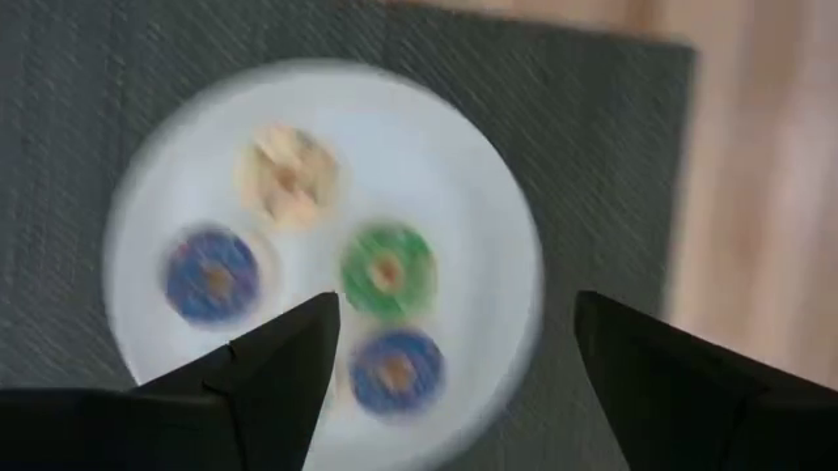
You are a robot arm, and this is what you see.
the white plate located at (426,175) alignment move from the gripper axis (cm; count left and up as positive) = (+0.9, +1.3)
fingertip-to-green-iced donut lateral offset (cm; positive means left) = +2.6
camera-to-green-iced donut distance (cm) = 19.3
